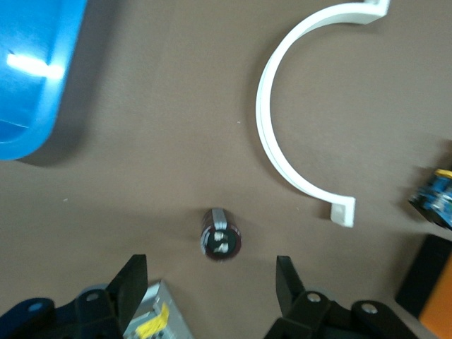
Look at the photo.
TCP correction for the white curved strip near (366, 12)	4.7 inches to the right, then 7.2 inches up
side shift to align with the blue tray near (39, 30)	5.4 inches to the left
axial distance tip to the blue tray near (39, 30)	2.5 inches
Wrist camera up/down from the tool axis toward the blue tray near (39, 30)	up
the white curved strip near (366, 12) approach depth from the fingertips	2.6 inches
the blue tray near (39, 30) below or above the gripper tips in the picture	above
